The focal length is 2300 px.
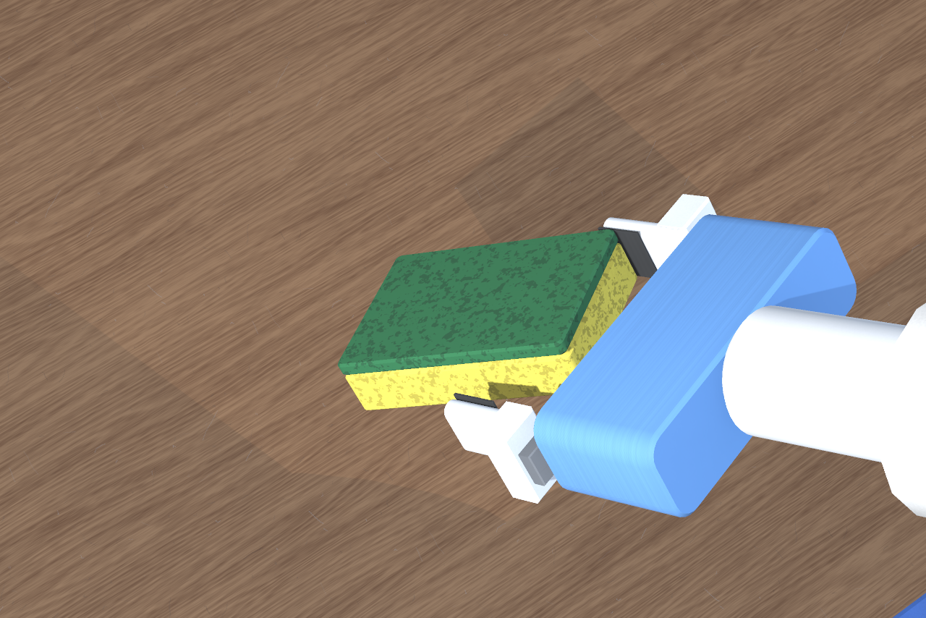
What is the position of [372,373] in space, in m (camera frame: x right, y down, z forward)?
(-0.036, 0.025, 0.909)

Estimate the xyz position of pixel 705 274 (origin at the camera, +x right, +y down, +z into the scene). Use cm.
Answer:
(8.9, -1.3, 84.0)

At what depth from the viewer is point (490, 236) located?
6.936ft

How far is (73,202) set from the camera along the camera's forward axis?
2.06 meters

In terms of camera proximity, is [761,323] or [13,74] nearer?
[761,323]

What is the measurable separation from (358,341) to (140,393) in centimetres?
110.9

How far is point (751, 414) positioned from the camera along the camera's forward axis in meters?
0.79

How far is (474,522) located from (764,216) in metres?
0.42

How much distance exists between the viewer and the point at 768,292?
816 millimetres

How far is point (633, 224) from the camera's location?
90.0cm

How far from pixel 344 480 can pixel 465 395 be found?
3.776ft

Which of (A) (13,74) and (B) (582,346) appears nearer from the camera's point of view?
(B) (582,346)

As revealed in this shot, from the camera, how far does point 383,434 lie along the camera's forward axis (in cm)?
202.3

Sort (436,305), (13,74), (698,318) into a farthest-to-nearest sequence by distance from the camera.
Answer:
1. (13,74)
2. (436,305)
3. (698,318)

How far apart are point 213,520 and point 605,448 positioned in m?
1.21

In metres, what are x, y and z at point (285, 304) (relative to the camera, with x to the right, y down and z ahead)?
(-0.159, -0.004, 2.054)

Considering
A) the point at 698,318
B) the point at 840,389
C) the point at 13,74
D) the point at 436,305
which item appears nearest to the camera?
the point at 840,389

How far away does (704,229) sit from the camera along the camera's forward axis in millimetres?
862

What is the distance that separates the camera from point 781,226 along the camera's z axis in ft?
2.76

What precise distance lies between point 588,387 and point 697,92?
1.42 m

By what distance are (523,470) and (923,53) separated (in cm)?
153.7

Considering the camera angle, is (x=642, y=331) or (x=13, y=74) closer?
(x=642, y=331)

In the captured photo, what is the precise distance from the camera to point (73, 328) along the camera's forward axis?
6.601 feet
